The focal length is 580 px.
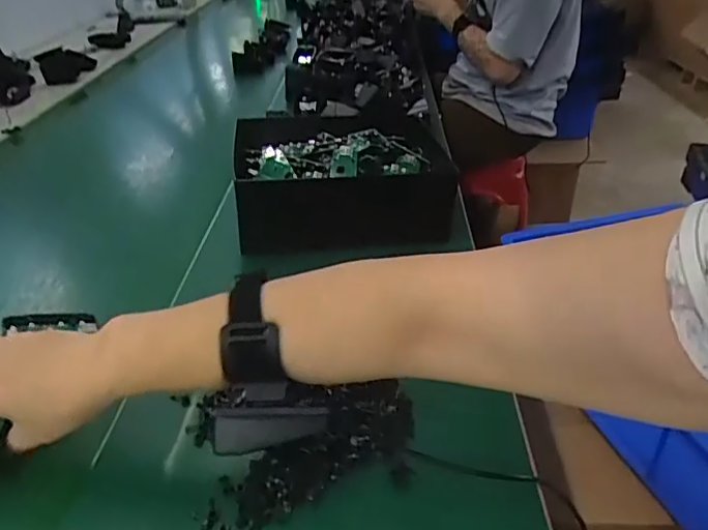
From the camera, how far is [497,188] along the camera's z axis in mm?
1386

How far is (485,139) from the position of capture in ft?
4.30

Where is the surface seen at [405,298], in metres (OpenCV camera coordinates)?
(0.028, 0.019, 0.319)

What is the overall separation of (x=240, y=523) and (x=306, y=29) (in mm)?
1144

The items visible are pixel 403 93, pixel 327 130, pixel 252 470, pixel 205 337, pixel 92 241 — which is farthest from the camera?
pixel 92 241

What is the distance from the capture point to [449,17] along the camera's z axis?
1261 mm

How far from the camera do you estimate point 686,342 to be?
0.23m

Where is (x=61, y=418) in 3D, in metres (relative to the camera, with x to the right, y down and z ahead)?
(-0.174, 0.091, 0.342)

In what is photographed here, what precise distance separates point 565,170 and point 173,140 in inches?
45.20

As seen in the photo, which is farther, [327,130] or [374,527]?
[327,130]

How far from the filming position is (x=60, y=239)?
158.7 centimetres

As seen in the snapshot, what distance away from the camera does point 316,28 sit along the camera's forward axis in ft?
3.98

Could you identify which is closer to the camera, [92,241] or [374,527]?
[374,527]

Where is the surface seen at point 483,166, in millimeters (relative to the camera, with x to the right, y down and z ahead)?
(299, -228, 1328)

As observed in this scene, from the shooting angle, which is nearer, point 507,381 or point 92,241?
point 507,381

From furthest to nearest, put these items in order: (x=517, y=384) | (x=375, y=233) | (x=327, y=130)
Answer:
(x=327, y=130) > (x=375, y=233) > (x=517, y=384)

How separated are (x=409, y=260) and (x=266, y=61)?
0.92m

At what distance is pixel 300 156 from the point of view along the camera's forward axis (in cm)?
64.0

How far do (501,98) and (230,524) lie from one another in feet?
3.62

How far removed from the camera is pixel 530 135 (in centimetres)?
130.8

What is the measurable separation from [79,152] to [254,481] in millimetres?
1329

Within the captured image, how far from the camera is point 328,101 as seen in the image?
2.776 feet

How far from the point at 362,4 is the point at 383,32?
200 mm
